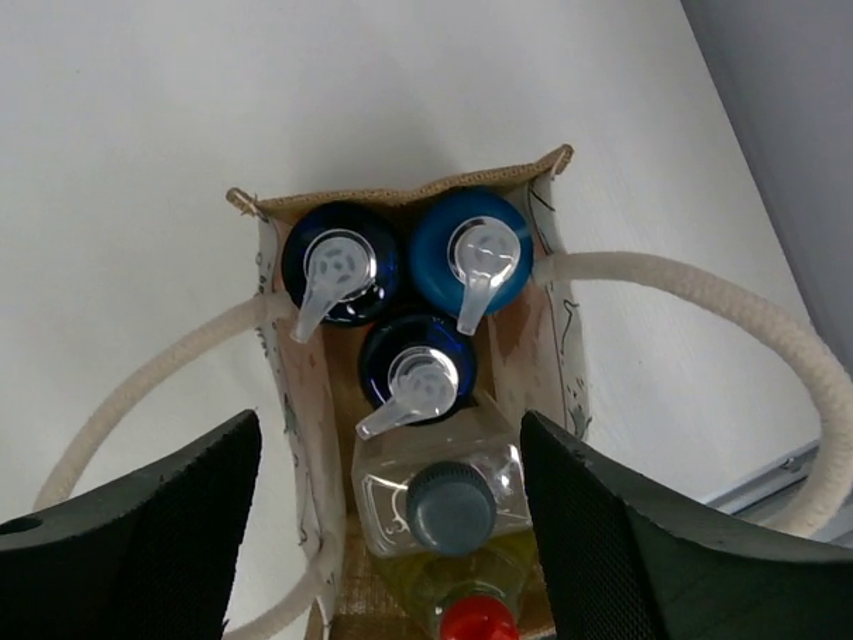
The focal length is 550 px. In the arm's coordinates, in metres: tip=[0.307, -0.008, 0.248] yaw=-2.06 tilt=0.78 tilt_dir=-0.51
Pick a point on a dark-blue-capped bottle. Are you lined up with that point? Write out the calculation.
Dark-blue-capped bottle: pixel (343, 271)
Going straight down, the gripper lands at: (386, 378)
Gap right in the picture ≈ -0.016 m
Gap up in the picture ≈ 0.040 m
Picture right, in the arm's axes = (cos(yaw), sin(yaw)) = (cos(-2.06), sin(-2.06)) = (-0.470, -0.883)
Picture up, in the arm's axes = (-sin(yaw), cos(yaw)) = (0.883, -0.470)
Move = gap right × picture right + gap up × picture up = -0.016 × (-0.470, -0.883) + 0.040 × (0.883, -0.470) = (0.043, -0.005) m
Target = tip + move = (0.307, -0.008) + (0.043, -0.005) = (0.350, -0.013) m
Distance to move = √(0.043² + (-0.005)²) = 0.043 m
Lined up (within 0.02 m)? 0.043 ≥ 0.02, so no
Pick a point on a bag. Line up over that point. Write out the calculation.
Bag: pixel (529, 344)
Going straight down, the gripper lands at: (386, 378)
Gap right in the picture ≈ 0.073 m
Gap up in the picture ≈ 0.007 m
Picture right, in the arm's axes = (cos(yaw), sin(yaw)) = (cos(-2.06), sin(-2.06)) = (-0.470, -0.883)
Picture up, in the arm's axes = (-sin(yaw), cos(yaw)) = (0.883, -0.470)
Move = gap right × picture right + gap up × picture up = 0.073 × (-0.470, -0.883) + 0.007 × (0.883, -0.470) = (-0.028, -0.068) m
Target = tip + move = (0.307, -0.008) + (-0.028, -0.068) = (0.279, -0.076) m
Distance to move = √((-0.028)² + (-0.068)²) = 0.074 m
Lined up before the move (within 0.02 m)? 0.074 ≥ 0.02, so no
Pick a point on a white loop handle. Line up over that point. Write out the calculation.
White loop handle: pixel (757, 316)
Going straight down, the gripper lands at: (386, 378)
Gap right in the picture ≈ 0.100 m
Gap up in the picture ≈ 0.027 m
Picture right, in the arm's axes = (cos(yaw), sin(yaw)) = (cos(-2.06), sin(-2.06)) = (-0.470, -0.883)
Picture up, in the arm's axes = (-sin(yaw), cos(yaw)) = (0.883, -0.470)
Move = gap right × picture right + gap up × picture up = 0.100 × (-0.470, -0.883) + 0.027 × (0.883, -0.470) = (-0.023, -0.101) m
Target = tip + move = (0.307, -0.008) + (-0.023, -0.101) = (0.284, -0.109) m
Distance to move = √((-0.023)² + (-0.101)²) = 0.104 m
Lined up before the move (within 0.02 m)? 0.104 ≥ 0.02, so no
